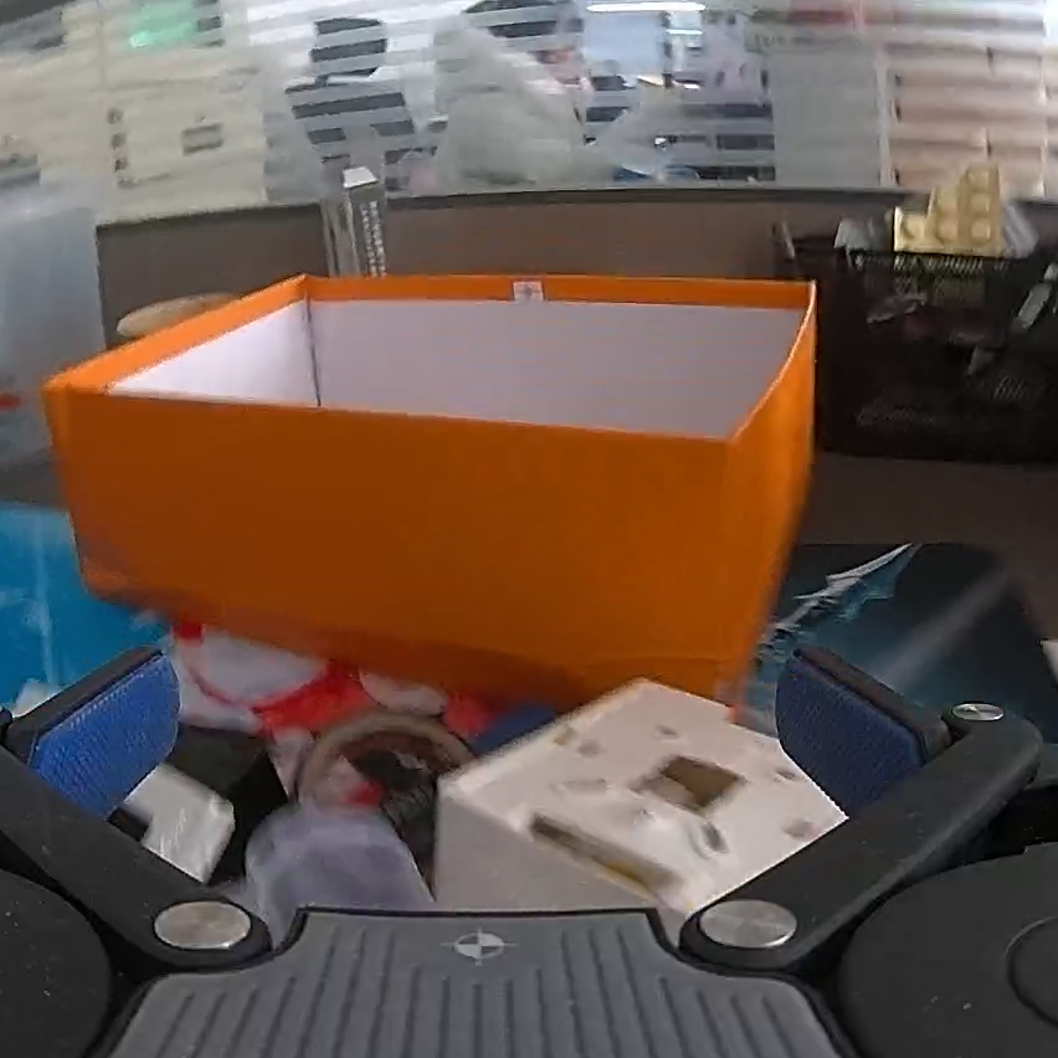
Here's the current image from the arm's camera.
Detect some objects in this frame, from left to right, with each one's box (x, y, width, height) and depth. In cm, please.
1. orange box: [45, 276, 768, 431], 26.5 cm
2. white box: [435, 680, 409, 255], 19.8 cm

